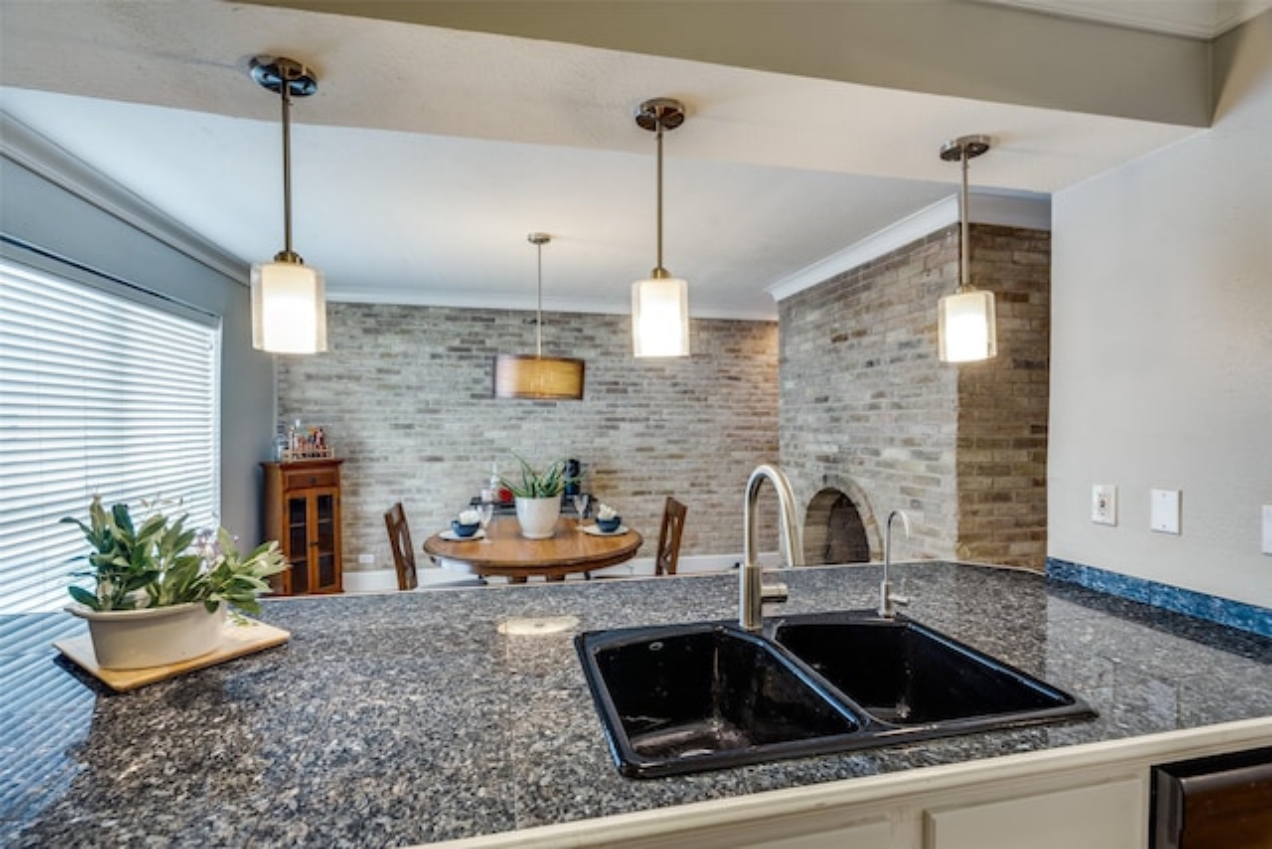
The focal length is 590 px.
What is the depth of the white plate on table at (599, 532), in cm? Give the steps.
Edges: (578, 529), (629, 531)
Real size ≈ 30.6 cm
Size in the image = √((629 − 578)² + (531 − 529)²) = 51 px
Distance from the camera = focal length × real size ÷ size in the image = 590 × 30.6 ÷ 51 = 354.0 cm
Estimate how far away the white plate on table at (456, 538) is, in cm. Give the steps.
Edges: (436, 535), (485, 536)
Real size ≈ 27.5 cm
Size in the image = √((485 − 436)² + (536 − 535)²) = 49 px
Distance from the camera = focal length × real size ÷ size in the image = 590 × 27.5 ÷ 49 = 331.1 cm
